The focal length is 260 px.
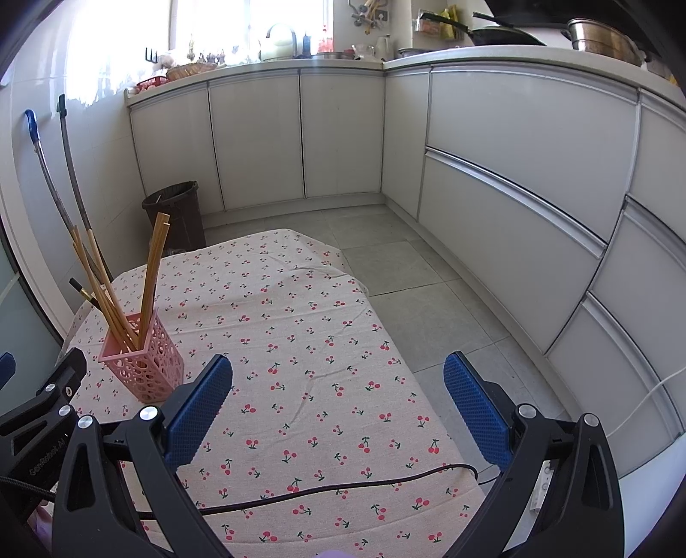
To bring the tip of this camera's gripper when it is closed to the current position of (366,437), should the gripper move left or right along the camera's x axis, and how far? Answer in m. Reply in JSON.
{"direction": "right", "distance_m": 0.029}

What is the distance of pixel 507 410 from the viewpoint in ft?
0.21

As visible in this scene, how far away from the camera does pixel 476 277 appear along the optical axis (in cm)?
75.0

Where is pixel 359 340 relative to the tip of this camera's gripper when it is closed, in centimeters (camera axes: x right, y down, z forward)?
(2.8, 4.1, 23.0)

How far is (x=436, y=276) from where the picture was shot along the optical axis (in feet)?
2.96

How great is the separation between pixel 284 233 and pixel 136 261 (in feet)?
2.57

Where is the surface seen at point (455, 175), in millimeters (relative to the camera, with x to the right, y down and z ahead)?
(376, -346, 738)

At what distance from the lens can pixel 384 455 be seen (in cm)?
23.1

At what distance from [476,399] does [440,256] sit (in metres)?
1.00

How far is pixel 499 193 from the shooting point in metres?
0.58

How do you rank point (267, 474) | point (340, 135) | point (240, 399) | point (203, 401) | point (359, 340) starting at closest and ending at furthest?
point (203, 401) < point (267, 474) < point (240, 399) < point (359, 340) < point (340, 135)

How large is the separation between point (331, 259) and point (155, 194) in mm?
924

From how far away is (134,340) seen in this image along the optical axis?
0.25 m

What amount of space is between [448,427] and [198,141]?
1355 mm

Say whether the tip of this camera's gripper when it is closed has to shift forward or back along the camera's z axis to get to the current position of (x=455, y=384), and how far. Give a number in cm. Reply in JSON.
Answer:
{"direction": "back", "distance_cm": 3.2}

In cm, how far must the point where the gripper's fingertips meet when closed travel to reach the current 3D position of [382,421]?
18.4

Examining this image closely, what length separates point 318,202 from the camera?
4.249 ft

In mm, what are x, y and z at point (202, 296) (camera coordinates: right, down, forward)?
(-238, 22, 419)

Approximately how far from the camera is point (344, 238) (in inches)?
44.01

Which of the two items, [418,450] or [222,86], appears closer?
[418,450]

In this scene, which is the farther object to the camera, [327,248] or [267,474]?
[327,248]

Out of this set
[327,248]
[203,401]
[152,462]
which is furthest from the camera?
[327,248]

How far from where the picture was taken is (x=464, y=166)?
684mm

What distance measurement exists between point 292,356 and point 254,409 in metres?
0.09

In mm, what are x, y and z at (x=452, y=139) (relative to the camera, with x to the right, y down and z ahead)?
(364, -458, 695)

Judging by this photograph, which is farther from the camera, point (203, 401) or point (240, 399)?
point (240, 399)

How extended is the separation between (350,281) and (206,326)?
257 millimetres
